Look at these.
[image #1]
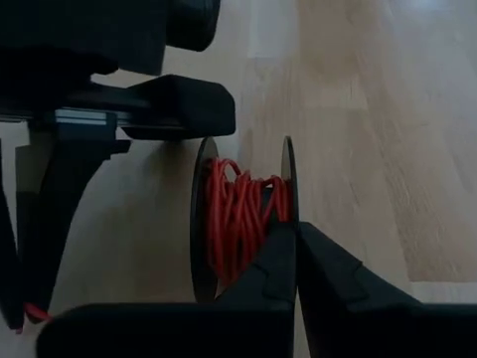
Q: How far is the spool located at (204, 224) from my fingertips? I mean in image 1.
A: 0.033 metres.
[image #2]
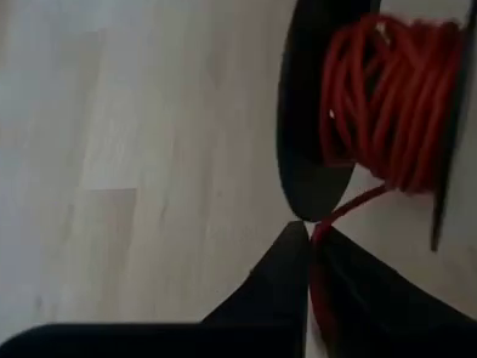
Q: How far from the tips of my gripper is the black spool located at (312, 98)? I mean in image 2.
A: About 0.040 metres.
